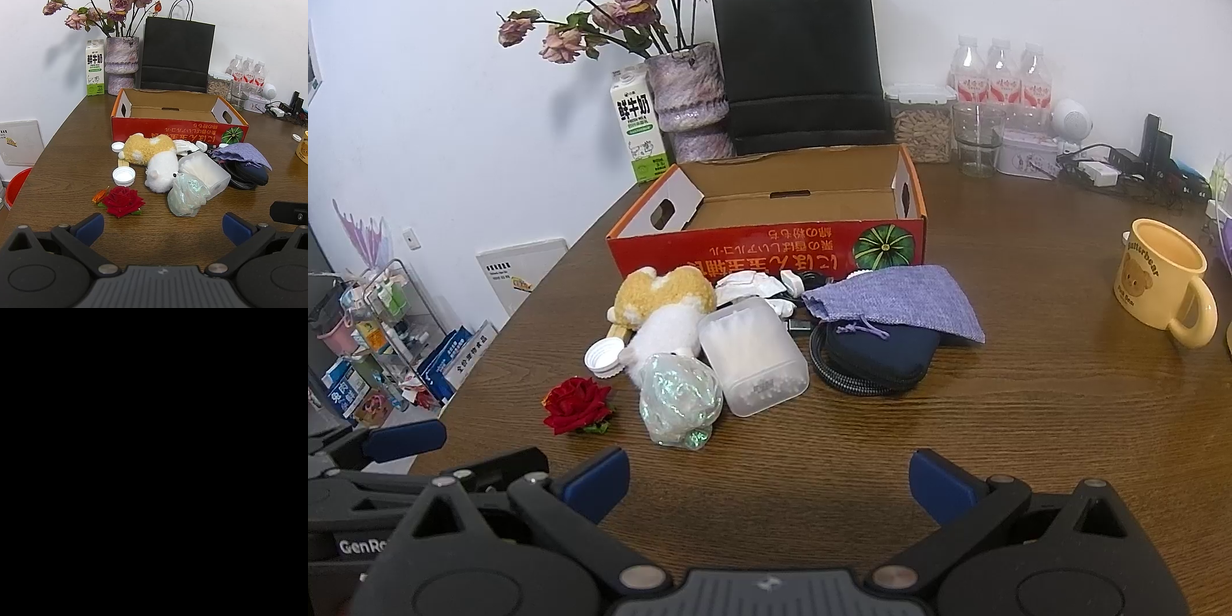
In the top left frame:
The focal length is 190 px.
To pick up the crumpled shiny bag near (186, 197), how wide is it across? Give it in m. About 0.056 m.
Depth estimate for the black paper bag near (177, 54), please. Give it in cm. About 60.3 cm.
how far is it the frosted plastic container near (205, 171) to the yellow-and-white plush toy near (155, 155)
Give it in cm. About 9.4 cm.
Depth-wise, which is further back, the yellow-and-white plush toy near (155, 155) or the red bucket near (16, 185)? The red bucket.
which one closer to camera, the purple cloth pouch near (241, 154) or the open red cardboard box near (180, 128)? The purple cloth pouch.
